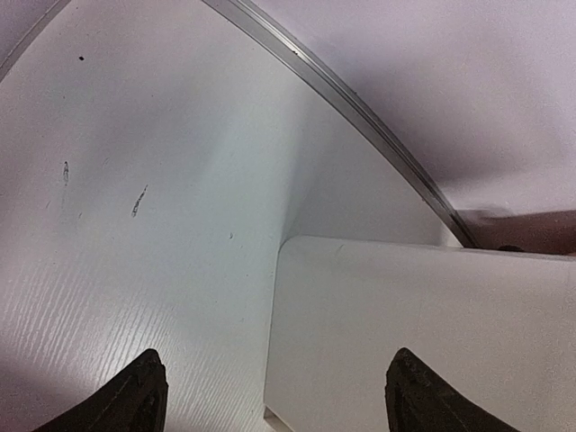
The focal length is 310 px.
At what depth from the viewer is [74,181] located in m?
0.19

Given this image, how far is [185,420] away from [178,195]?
20.5 cm

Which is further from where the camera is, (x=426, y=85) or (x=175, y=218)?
(x=426, y=85)

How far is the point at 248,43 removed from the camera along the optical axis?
265 mm

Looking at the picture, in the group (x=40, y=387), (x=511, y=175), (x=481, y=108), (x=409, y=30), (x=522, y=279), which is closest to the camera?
(x=522, y=279)

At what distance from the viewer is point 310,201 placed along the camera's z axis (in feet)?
0.99

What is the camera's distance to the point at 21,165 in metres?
0.17

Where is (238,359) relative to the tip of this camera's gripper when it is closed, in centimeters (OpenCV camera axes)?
(-3.7, 8.3, 16.6)

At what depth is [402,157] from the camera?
0.41 m

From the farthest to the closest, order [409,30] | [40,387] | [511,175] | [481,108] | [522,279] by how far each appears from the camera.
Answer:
[511,175], [481,108], [409,30], [40,387], [522,279]

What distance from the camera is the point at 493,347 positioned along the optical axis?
111 millimetres

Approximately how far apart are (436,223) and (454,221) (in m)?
0.10

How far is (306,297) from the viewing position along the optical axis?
239 mm

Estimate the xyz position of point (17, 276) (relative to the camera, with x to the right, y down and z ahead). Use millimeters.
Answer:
(-192, 48, 164)

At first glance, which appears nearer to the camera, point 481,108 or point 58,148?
point 58,148

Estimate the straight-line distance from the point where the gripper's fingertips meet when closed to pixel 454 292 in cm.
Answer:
10.0

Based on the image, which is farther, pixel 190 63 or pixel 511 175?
pixel 511 175

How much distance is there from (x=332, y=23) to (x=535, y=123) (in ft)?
0.83

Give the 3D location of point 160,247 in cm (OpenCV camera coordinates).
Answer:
(-9.3, 2.8, 22.5)

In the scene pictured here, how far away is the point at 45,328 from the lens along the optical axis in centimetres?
17.2

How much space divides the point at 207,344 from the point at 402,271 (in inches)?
6.80

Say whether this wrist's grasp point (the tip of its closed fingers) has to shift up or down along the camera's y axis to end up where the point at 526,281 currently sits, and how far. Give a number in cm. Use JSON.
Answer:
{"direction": "up", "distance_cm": 2.0}

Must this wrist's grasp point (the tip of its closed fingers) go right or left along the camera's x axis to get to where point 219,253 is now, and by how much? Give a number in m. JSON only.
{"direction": "left", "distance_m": 0.050}

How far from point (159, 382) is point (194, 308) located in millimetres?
155

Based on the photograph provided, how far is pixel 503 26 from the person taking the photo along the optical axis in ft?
0.61

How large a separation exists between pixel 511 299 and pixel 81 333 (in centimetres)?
27.5

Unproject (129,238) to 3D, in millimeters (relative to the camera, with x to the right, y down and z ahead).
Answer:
(-114, 20, 212)
